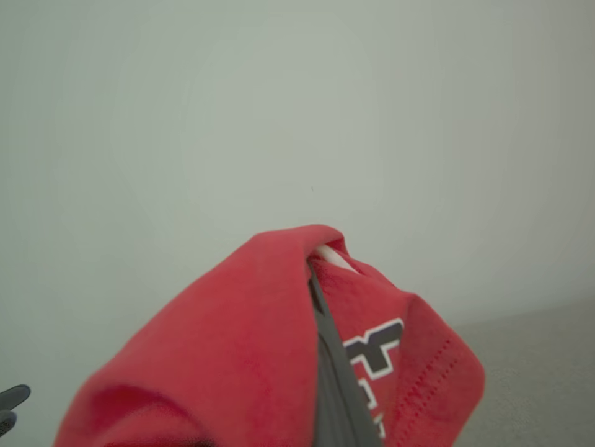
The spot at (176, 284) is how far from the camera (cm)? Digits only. 60.3
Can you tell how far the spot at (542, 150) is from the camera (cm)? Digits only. 52.0
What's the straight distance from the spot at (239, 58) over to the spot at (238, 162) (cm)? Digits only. 17.3
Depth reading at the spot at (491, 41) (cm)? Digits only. 50.0
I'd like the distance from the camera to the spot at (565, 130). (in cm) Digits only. 51.1
